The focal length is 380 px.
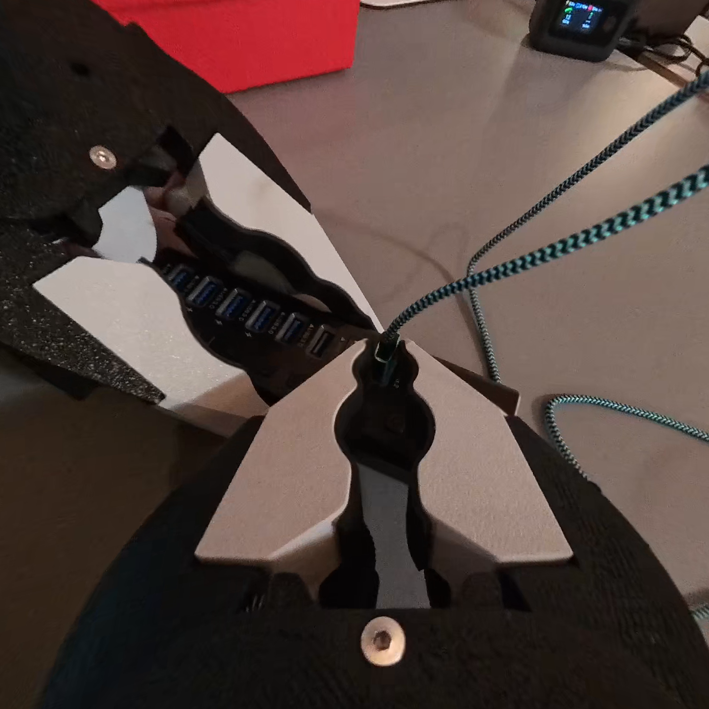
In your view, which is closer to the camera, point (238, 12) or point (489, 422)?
point (489, 422)

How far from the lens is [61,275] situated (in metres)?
0.10

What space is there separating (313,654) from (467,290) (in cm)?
18.9

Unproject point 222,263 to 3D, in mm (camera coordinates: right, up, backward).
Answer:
(-55, 38, -172)

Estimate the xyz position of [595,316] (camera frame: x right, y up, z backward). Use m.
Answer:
(0.136, 0.020, -0.202)

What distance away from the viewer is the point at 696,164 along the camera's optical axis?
0.921 ft

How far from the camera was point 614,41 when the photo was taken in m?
0.33

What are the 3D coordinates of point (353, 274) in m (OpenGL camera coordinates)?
(0.001, 0.041, -0.208)

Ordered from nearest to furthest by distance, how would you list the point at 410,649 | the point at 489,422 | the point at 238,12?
the point at 410,649
the point at 489,422
the point at 238,12

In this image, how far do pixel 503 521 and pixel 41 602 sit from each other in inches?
6.05

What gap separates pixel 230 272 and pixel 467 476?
0.450 feet

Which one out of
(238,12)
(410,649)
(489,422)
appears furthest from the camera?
(238,12)

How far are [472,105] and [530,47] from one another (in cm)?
12.8

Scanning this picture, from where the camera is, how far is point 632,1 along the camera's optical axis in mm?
309

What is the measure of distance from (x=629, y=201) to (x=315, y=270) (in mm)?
241

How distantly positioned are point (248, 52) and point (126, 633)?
31.2 centimetres

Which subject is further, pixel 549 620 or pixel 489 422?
pixel 489 422

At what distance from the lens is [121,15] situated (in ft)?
0.72

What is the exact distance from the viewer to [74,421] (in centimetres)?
16.2

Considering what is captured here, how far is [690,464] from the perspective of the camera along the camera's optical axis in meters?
0.16

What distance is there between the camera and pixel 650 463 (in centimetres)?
16.0

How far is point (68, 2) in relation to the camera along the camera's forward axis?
4.47 inches
